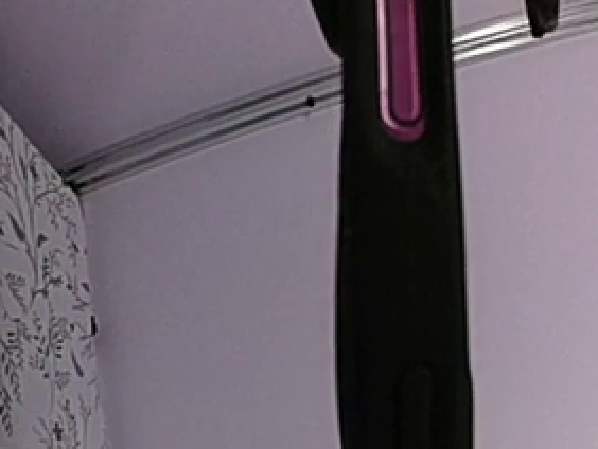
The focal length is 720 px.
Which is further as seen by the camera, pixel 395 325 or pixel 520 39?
pixel 520 39

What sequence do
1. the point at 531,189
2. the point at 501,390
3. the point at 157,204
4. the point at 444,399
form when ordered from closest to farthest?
the point at 444,399 → the point at 501,390 → the point at 531,189 → the point at 157,204

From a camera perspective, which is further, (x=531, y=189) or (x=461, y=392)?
(x=531, y=189)

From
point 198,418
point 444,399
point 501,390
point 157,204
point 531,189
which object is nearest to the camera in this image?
point 444,399

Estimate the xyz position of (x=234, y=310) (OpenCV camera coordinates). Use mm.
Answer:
(-63, 83, 698)

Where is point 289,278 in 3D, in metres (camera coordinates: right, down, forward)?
(-0.009, 0.052, 0.702)

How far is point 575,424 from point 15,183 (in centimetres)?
54.0

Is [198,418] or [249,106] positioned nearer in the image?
[198,418]

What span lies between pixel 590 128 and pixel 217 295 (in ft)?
1.389

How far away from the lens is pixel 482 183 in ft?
2.331

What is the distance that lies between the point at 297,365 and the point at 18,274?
0.263 m

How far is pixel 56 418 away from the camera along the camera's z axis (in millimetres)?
557

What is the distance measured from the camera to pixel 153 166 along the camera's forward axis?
2.693ft

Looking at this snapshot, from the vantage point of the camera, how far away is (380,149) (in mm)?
71

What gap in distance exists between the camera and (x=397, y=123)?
71mm

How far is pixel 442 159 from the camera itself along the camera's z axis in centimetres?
7.0

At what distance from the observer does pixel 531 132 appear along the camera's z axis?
731 millimetres

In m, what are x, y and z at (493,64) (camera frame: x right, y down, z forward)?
(0.217, -0.185, 0.791)

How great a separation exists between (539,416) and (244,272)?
0.316m

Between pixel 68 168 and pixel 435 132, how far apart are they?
0.811 metres

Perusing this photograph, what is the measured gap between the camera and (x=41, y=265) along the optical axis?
2.070ft

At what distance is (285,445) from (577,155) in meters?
0.410

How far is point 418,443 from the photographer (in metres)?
0.065
